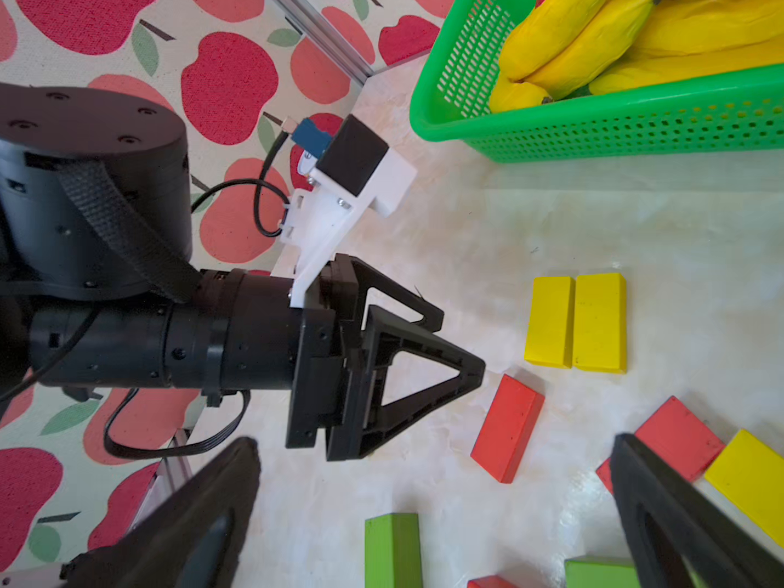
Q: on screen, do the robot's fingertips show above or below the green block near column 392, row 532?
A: above
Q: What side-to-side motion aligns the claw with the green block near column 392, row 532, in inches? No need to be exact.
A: left by 1 in
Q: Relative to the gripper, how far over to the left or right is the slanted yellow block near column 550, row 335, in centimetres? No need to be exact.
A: right by 8 cm
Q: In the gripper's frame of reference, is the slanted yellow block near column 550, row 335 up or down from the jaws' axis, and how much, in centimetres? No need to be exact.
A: down by 8 cm
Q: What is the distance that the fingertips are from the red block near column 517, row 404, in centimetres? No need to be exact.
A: 18 cm
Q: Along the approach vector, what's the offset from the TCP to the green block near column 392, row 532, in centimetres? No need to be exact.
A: 9 cm
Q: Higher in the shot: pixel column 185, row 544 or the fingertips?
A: the fingertips
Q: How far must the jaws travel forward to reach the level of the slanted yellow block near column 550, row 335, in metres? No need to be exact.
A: 0.15 m
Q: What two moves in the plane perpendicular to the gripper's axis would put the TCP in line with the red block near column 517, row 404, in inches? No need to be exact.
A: right by 2 in, down by 5 in
